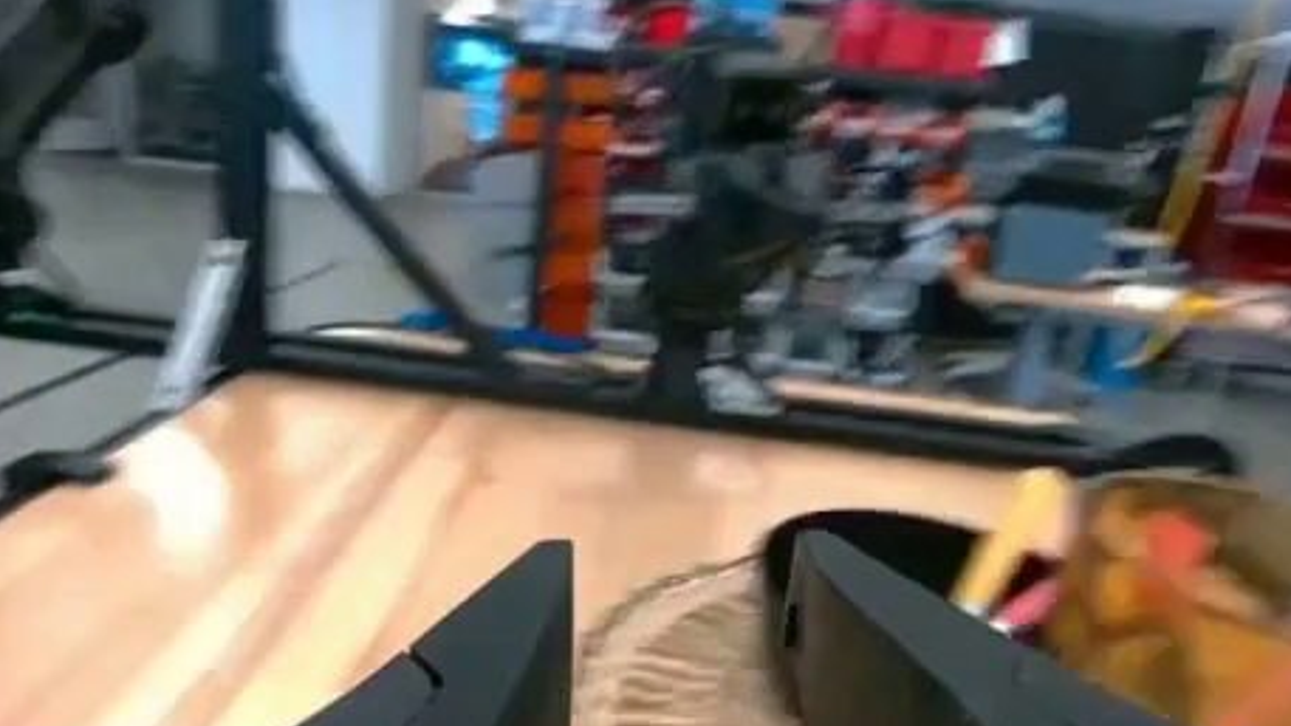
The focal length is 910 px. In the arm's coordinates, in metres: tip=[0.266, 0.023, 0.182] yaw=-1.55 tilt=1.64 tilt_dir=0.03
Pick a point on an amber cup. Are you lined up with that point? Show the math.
Amber cup: pixel (1182, 639)
Where the gripper would land if it went straight down: below the image
Error right in the image ≈ 0.123 m
Error up in the image ≈ 0.074 m
Image right, in the arm's axes = (cos(yaw), sin(yaw)) = (cos(-1.55), sin(-1.55)) = (0.021, -1.000)
Image up, in the arm's axes = (-sin(yaw), cos(yaw)) = (1.000, 0.021)
Move = error right · image right + error up · image up = 0.123 · (0.021, -1.000) + 0.074 · (1.000, 0.021) = (0.077, -0.121) m
Target = tip + move = (0.266, 0.023) + (0.077, -0.121) = (0.343, -0.098) m
Length of the move = √(0.077² + (-0.121)²) = 0.143 m
Lined up (within 0.02 m)? 0.143 ≥ 0.02, so no
